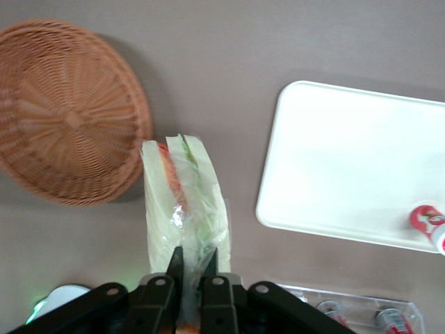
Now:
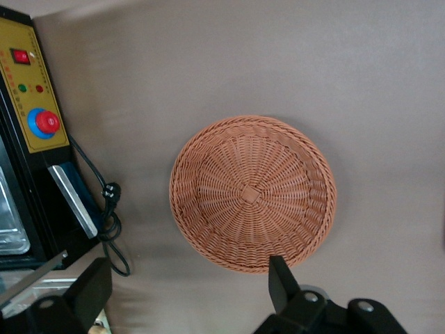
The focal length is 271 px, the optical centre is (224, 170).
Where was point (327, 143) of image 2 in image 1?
[160, 82]
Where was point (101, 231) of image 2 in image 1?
out of view
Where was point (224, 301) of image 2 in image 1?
[46, 234]
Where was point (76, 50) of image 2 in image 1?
out of view
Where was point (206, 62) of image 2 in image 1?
out of view
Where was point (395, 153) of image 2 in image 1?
[223, 107]
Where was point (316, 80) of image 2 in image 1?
[155, 6]
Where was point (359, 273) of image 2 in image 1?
hidden
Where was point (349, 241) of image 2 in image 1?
hidden
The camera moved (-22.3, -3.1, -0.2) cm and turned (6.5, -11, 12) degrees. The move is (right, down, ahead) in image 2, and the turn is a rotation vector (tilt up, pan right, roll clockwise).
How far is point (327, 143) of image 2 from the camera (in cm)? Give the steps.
Match in image 1: (160, 82)
Lens distortion: small
Corrected for the turn = (160, 82) rotated by (-6.5, 11, -12) degrees = (201, 126)
Parallax in x = 201 - 327 = -126 px
Pixels from centre = 201 - 224 = -23 px
Depth = (focal length * move right - pixels from centre * move ahead) / parallax = (271 * (-22.3) - (-23) * (-0.2)) / (-126) = (-6043.3 - 4.6) / (-126) = -6047.9 / (-126) = 48.0 cm
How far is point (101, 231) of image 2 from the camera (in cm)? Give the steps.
Match in image 1: out of view, so can't triangulate
Depth by eye: about 61.5 cm
